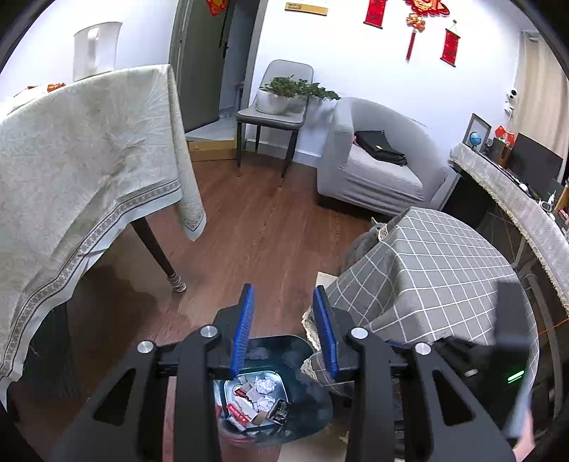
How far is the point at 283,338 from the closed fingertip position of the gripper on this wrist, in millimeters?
341

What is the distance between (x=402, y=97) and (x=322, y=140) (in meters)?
0.75

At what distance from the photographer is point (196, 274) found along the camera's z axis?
0.81 meters

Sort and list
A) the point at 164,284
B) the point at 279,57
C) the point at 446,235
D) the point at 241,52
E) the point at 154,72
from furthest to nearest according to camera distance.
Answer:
the point at 241,52, the point at 279,57, the point at 164,284, the point at 446,235, the point at 154,72

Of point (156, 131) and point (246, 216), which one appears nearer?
point (156, 131)

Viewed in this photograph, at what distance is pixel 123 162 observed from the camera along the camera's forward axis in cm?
28.6

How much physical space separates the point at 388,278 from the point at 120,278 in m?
0.93

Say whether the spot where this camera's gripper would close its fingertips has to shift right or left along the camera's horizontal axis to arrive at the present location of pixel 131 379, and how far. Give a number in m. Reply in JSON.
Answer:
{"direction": "left", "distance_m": 0.051}

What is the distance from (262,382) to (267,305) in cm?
29.9

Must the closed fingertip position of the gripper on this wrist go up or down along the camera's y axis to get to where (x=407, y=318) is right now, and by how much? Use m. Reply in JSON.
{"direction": "down", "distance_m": 0.068}

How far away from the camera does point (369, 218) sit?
1322 millimetres

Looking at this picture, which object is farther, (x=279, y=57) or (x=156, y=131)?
(x=279, y=57)

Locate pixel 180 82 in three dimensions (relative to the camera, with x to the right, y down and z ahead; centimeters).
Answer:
(-101.1, -151.6, 158.7)

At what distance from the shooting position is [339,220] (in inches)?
49.26

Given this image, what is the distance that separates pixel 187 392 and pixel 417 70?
190.1 centimetres

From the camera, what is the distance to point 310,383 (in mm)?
429

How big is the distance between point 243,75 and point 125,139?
315.2 cm

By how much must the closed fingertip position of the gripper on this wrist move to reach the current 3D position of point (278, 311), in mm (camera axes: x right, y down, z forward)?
(-14, 244, 636)

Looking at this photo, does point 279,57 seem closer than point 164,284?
No

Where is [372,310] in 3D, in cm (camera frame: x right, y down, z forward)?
(14.7, 12.2, 32.3)

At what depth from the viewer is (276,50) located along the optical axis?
1204 millimetres

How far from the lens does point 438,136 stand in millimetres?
1294

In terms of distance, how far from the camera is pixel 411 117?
1.29 metres

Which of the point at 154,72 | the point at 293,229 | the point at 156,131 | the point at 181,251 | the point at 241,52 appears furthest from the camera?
the point at 241,52

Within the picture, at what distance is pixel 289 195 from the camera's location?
134.6 centimetres

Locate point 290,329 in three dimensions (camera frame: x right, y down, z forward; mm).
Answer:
(25, 330, 722)

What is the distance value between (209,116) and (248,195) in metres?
1.78
